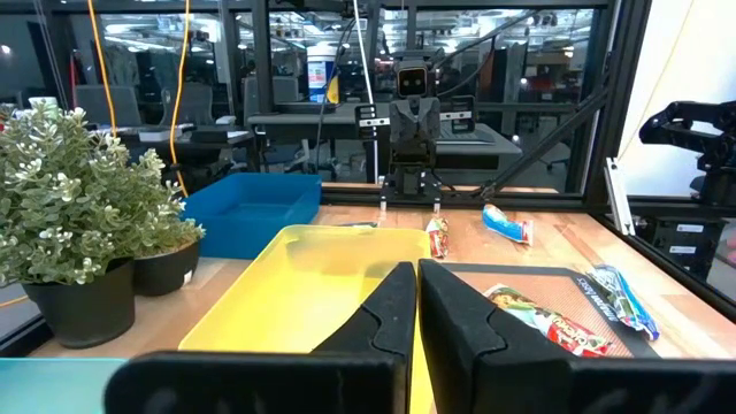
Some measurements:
distance from camera to the surface at 403,238? Use a full sentence.

The depth of the surface at 403,238 is 18.8 inches.

distance from camera to the surface at 56,152? Use a full sentence.

The depth of the surface at 56,152 is 11.6 inches.

distance from camera to the surface at 294,53? Use a full sentence.

The depth of the surface at 294,53 is 108.7 inches.

distance from camera to the surface at 8,169? Use a full sentence.

The depth of the surface at 8,169 is 11.0 inches.

distance from camera to the surface at 298,131? Use a full sentence.

The depth of the surface at 298,131 is 39.5 inches.

distance from camera to the surface at 108,353? Use a full sentence.

The depth of the surface at 108,353 is 14.5 inches.

How far from the camera would you say the surface at 598,242 is? Use a full sentence.

The distance between the camera and the surface at 598,242 comes out to 23.9 inches.

